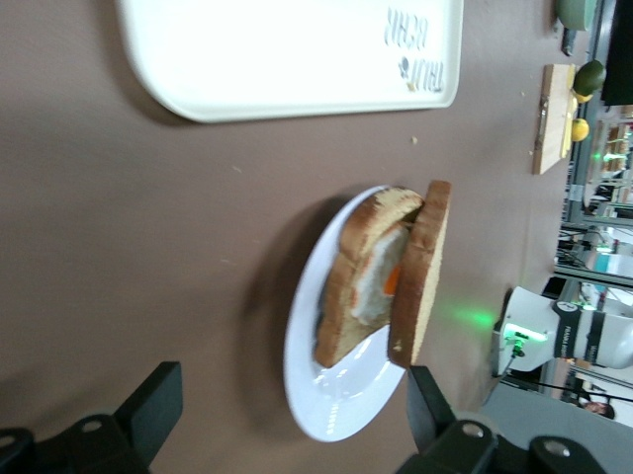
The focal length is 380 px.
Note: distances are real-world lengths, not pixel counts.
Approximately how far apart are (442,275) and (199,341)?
393mm

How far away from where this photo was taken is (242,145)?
0.778 ft

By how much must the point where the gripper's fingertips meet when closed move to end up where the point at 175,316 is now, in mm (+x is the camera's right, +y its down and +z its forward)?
(-72, -19, 55)

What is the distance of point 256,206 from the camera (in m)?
0.254

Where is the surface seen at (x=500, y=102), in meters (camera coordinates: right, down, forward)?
(0.294, -0.226, 0.617)

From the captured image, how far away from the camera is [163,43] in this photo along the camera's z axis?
186mm

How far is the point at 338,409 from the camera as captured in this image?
12.83 inches

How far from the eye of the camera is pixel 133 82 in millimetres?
181

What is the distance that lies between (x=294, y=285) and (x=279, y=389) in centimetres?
8.4

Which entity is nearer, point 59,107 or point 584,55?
point 59,107

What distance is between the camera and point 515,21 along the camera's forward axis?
0.613 m

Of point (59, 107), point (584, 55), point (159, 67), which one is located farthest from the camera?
point (584, 55)

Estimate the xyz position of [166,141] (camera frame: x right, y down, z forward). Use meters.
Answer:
(-0.080, -0.052, 0.199)

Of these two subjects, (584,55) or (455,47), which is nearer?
(455,47)

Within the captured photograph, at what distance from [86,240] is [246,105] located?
11.7 centimetres

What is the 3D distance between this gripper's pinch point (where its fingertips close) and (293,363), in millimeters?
95

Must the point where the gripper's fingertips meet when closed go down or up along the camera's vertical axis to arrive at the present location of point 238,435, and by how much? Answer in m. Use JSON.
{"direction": "down", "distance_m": 0.078}

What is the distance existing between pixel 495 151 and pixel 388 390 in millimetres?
453

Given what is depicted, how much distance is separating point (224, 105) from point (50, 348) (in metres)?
0.150

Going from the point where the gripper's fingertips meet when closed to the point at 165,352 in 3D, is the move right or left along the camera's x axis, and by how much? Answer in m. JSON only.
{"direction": "left", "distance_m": 0.078}

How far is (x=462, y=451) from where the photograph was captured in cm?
9.6

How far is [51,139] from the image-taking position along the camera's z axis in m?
0.160

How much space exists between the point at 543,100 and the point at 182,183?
896 millimetres

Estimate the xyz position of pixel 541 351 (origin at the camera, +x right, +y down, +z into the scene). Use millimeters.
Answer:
(490, 243, 840)

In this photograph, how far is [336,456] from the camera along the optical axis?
38.9 centimetres

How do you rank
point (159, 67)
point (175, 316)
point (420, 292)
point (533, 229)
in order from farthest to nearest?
point (533, 229), point (420, 292), point (175, 316), point (159, 67)

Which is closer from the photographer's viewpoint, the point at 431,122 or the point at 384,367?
the point at 384,367
